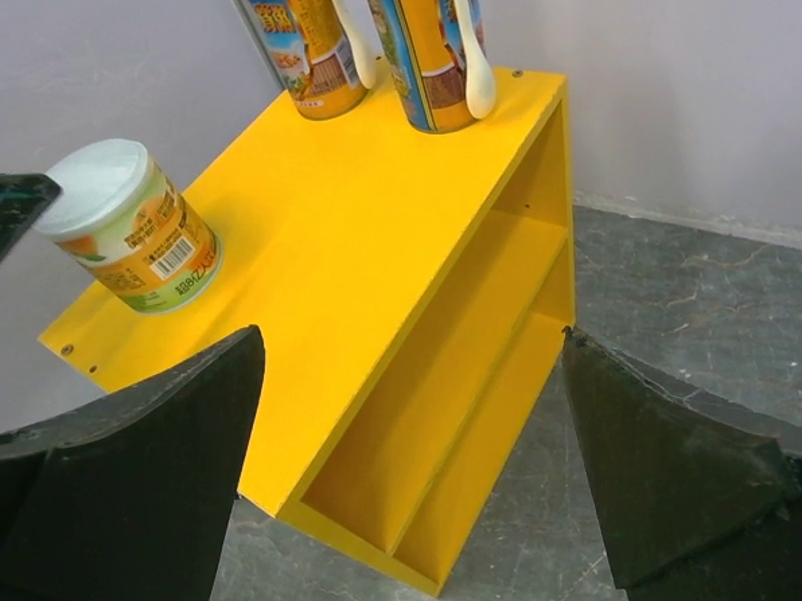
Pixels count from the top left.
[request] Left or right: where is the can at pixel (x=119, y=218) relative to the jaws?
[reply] left
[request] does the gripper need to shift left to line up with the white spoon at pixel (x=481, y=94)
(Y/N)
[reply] N.
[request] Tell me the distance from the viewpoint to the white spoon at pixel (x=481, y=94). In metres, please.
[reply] 0.343
